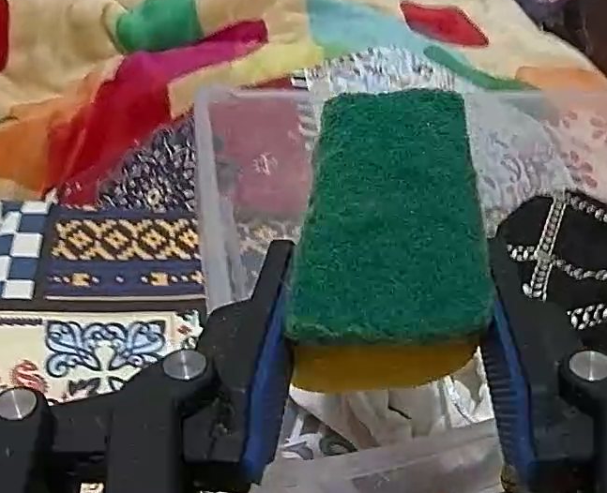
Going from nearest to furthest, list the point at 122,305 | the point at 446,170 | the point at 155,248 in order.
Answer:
the point at 446,170, the point at 122,305, the point at 155,248

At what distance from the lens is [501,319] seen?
9.1 centimetres

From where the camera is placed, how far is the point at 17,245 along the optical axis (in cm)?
25.2

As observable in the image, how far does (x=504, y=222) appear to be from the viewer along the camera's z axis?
258mm

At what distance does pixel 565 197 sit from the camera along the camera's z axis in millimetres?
269

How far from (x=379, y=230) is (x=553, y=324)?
0.118 feet

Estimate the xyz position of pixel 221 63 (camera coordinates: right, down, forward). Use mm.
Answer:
(-61, -129, 399)

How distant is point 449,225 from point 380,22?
0.444 metres

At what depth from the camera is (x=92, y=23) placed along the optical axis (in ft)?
1.805

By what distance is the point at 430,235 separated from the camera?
4.08 inches

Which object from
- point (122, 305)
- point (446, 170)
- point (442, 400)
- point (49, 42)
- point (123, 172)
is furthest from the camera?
point (49, 42)

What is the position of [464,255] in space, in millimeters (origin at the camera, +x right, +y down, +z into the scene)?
(28, 2, 100)

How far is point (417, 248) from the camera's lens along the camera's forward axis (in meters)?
0.102

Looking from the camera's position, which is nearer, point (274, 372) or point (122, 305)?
point (274, 372)

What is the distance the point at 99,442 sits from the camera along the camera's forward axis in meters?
0.076

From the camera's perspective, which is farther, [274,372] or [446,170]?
[446,170]

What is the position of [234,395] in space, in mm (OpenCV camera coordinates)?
(-10, 22, 81)

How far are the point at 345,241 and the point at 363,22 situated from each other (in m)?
0.429

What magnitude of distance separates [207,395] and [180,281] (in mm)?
174

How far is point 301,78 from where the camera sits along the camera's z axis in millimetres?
358

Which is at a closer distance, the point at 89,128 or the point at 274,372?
the point at 274,372

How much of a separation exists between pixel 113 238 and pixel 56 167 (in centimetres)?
22.0

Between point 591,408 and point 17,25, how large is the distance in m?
0.626
